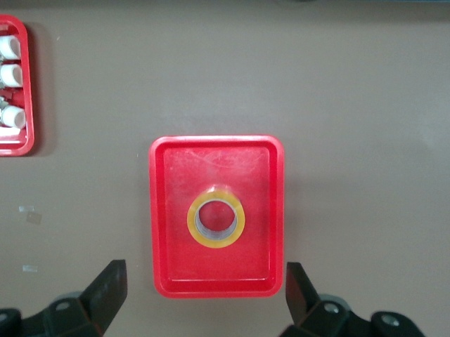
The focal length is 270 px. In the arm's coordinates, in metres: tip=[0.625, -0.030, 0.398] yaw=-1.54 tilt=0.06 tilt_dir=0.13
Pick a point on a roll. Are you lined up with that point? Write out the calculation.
Roll: at (216, 223)
Where the gripper would land: (220, 189)
Gap right in the picture ≈ -0.010 m
Gap up in the picture ≈ -0.078 m
Picture right, in the arm's axes = (cos(yaw), sin(yaw)) = (cos(-1.54), sin(-1.54)) = (0.031, -1.000)
Picture up, in the arm's axes = (-sin(yaw), cos(yaw)) = (1.000, 0.031)
Move = gap right · picture right + gap up · picture up = -0.010 · (0.031, -1.000) + (-0.078) · (1.000, 0.031) = (-0.078, 0.008) m
Goal = tip + move = (0.625, -0.030) + (-0.078, 0.008) = (0.547, -0.022) m
Distance to move = √((-0.078)² + 0.008²) = 0.078 m
Lined up (within 0.02 m)? 0.078 ≥ 0.02, so no
